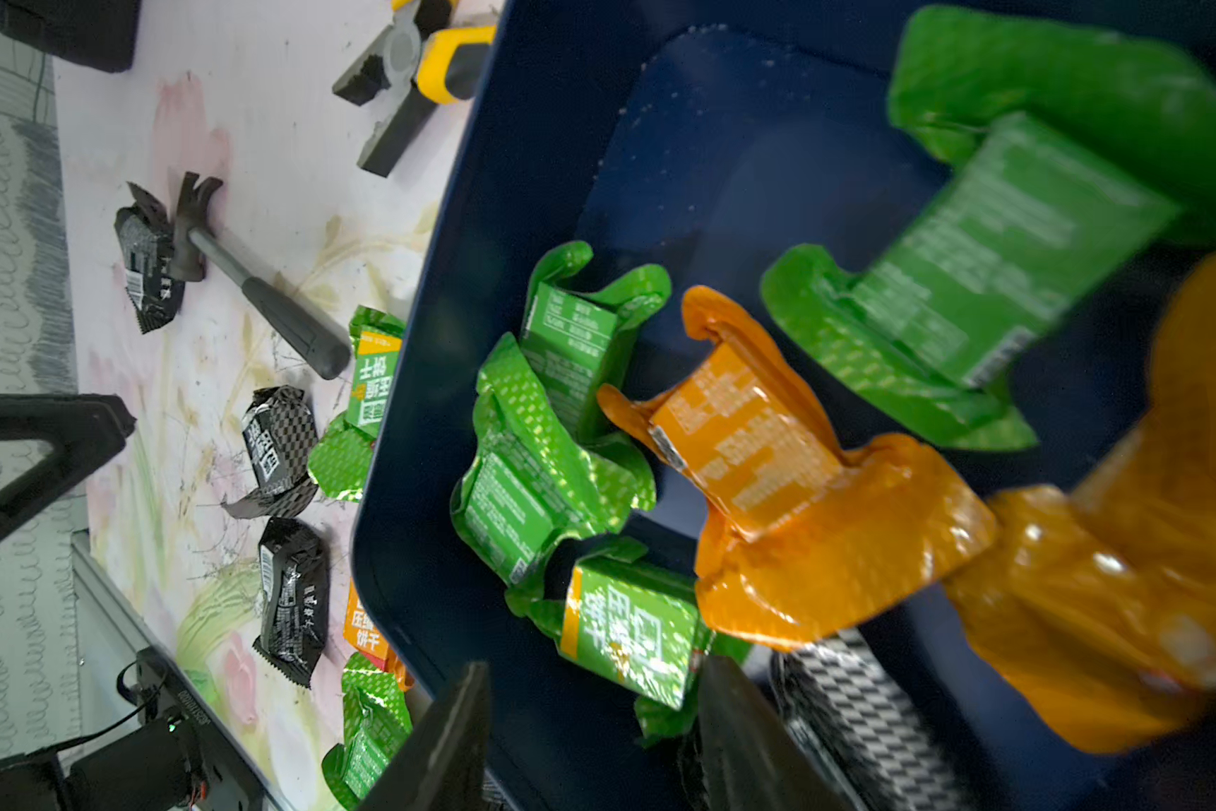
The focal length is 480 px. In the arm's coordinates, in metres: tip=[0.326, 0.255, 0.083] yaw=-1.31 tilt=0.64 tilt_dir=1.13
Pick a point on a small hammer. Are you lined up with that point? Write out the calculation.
Small hammer: at (316, 342)
Where the gripper would land if lowered vertically: (675, 593)
Gap right in the image ≈ -0.187 m
Gap up in the image ≈ 0.074 m
Image right, in the arm's axes = (cos(yaw), sin(yaw)) = (cos(-1.31), sin(-1.31)) = (0.258, -0.966)
Image up, in the arm's axes = (-sin(yaw), cos(yaw)) = (0.966, 0.258)
Move = gap right * image right + gap up * image up = -0.187 * (0.258, -0.966) + 0.074 * (0.966, 0.258) = (0.023, 0.200) m
Target = tip + move = (0.326, 0.255) + (0.023, 0.200) = (0.349, 0.455) m
Length of the move = sqrt(0.023^2 + 0.200^2) = 0.201 m
Lined up (within 0.02 m)? 0.201 >= 0.02, so no
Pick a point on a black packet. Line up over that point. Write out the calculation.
Black packet: at (292, 554)
Where the gripper would land if lowered vertically: (675, 593)
Gap right in the image ≈ -0.224 m
Gap up in the image ≈ -0.032 m, after correcting for the viewing angle (in raw pixels, the point is above the landing spot)
Image right, in the arm's axes = (cos(yaw), sin(yaw)) = (cos(-1.31), sin(-1.31)) = (0.258, -0.966)
Image up, in the arm's axes = (-sin(yaw), cos(yaw)) = (0.966, 0.258)
Move = gap right * image right + gap up * image up = -0.224 * (0.258, -0.966) + (-0.032) * (0.966, 0.258) = (-0.089, 0.208) m
Target = tip + move = (0.326, 0.255) + (-0.089, 0.208) = (0.237, 0.463) m
Length of the move = sqrt((-0.089)^2 + 0.208^2) = 0.226 m
Already lined up (within 0.02 m)? 0.226 >= 0.02, so no
